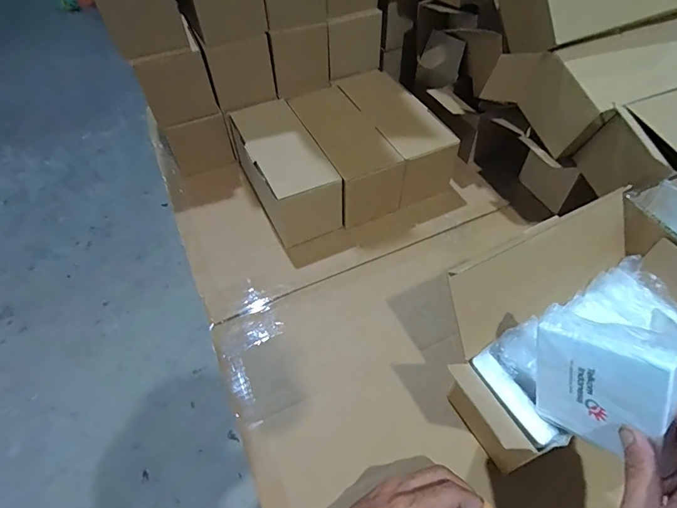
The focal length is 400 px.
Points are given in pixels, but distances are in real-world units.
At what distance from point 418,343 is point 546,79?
1.164ft

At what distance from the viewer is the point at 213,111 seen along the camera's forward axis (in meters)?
0.629

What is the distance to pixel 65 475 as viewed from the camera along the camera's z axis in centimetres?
107.6

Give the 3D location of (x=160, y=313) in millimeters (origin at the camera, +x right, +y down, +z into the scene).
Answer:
(-630, 209, 1407)

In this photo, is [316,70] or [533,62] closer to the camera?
[533,62]

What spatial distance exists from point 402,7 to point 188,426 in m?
1.173

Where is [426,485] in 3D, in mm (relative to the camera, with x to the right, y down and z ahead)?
(75, 197, 339)

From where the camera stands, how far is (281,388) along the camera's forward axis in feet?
1.494

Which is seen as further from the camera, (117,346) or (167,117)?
(117,346)

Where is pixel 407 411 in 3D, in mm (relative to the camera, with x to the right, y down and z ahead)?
(75, 171, 433)

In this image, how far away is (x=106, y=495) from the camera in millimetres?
1048

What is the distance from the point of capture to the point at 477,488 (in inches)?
15.23

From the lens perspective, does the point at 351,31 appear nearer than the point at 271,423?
No

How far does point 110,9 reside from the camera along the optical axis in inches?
21.01

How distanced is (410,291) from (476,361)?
6.73 inches

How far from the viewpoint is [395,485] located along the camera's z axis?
0.337 m

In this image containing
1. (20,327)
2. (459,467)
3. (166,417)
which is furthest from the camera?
(20,327)

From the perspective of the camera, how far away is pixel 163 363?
1.284m

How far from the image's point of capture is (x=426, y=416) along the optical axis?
430 millimetres

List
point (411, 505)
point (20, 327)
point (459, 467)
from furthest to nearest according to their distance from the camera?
point (20, 327)
point (459, 467)
point (411, 505)

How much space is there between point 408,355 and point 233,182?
406 millimetres

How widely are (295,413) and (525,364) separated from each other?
244mm

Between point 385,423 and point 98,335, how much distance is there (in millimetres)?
1286
